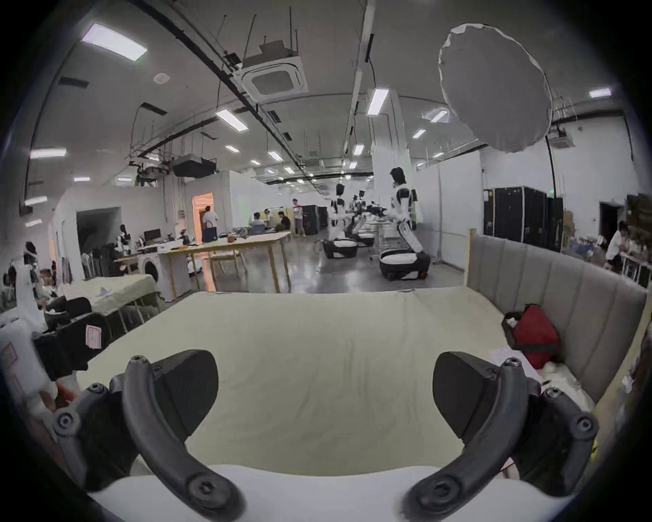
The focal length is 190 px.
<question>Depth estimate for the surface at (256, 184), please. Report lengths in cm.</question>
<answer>Around 766.7cm.</answer>
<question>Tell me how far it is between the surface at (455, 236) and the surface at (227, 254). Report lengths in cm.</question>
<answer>~377.8cm</answer>
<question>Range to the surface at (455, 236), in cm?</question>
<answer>257.5cm, roughly.</answer>
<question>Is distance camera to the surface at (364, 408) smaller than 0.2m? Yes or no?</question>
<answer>no</answer>
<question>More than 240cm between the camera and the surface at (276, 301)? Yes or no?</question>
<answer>no</answer>
